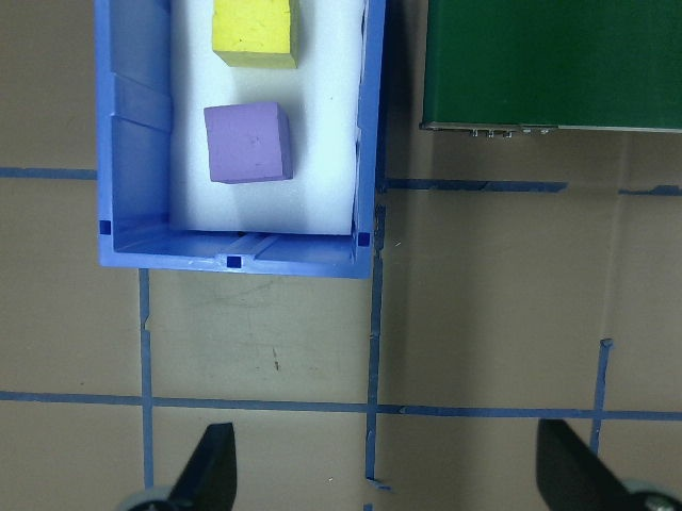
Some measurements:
The z-distance from the camera to pixel (411,245) is 505 mm.
From where the picture was taken, pixel (72,494) is about 558 mm away.
The distance between the camera and pixel (443,413) comes out to 531 mm.
